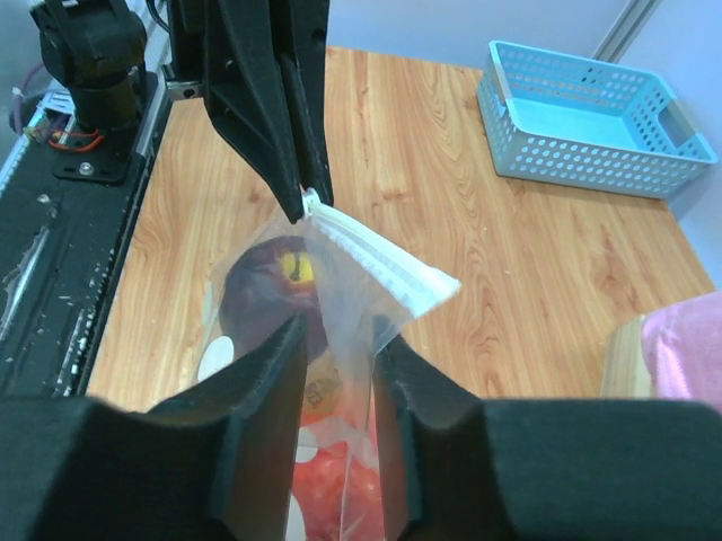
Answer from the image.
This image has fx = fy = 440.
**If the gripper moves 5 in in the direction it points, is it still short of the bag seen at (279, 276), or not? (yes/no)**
No.

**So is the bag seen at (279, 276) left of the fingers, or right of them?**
Left.

